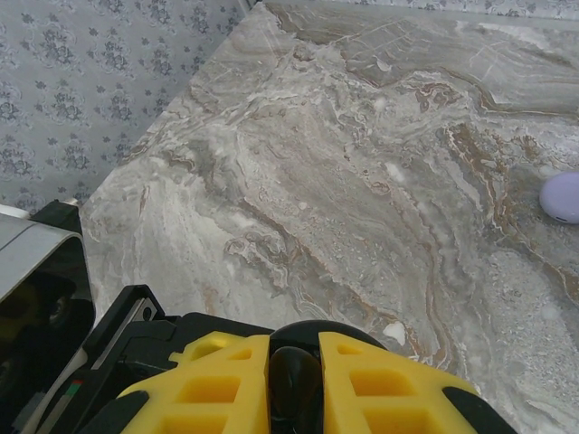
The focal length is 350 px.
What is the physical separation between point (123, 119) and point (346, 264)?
0.51 metres

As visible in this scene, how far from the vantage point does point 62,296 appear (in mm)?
91

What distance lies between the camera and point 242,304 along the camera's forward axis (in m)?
0.40

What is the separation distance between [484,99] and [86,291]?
1.480 ft

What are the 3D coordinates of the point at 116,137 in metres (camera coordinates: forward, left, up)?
(0.646, 0.321, 0.147)

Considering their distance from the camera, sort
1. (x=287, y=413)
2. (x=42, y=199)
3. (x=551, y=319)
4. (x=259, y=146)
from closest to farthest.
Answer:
(x=287, y=413), (x=551, y=319), (x=259, y=146), (x=42, y=199)

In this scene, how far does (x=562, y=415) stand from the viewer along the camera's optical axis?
0.26m

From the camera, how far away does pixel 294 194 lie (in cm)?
44.4

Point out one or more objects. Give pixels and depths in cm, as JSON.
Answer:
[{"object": "grey marble-patterned worktop", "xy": [362, 163], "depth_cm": 43.0}]

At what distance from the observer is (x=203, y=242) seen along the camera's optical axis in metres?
0.46

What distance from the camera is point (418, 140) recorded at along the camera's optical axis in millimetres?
417

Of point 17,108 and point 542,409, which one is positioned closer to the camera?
point 542,409

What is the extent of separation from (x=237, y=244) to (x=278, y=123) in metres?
0.19

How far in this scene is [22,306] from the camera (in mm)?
77

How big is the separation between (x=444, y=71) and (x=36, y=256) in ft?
1.61

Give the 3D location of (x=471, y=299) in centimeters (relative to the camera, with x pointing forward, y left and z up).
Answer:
(32.0, -16.5, -7.5)

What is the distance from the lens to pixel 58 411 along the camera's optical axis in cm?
10.8

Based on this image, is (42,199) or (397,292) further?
(42,199)
